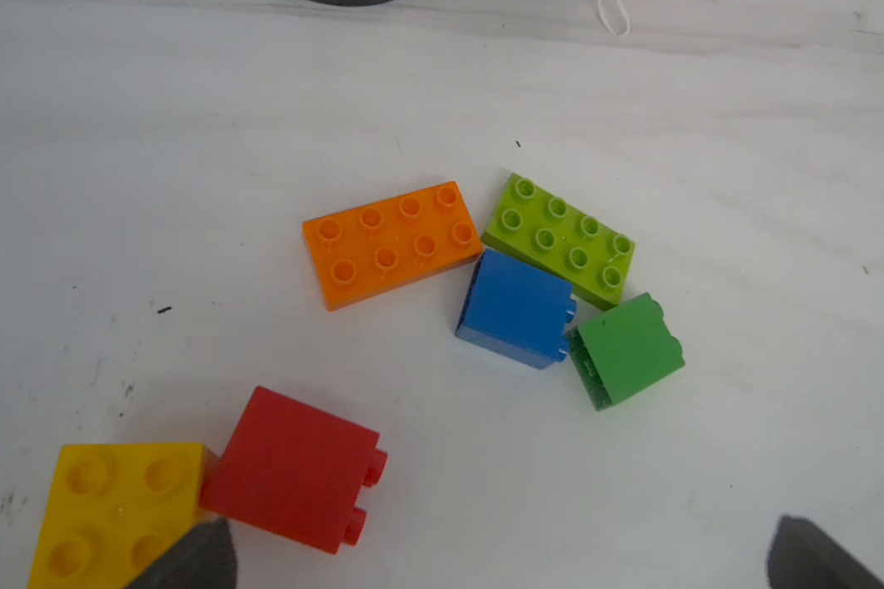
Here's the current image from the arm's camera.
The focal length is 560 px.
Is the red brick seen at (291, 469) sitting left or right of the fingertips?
Left

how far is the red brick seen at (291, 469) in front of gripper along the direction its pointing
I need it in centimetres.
About 5.0cm

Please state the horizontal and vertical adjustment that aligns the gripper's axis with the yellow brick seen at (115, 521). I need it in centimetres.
9.3cm left / 2.9cm down

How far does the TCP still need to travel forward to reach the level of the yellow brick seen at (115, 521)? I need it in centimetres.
About 2.8cm

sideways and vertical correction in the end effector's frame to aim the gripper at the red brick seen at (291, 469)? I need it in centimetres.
5.9cm left / 3.6cm down

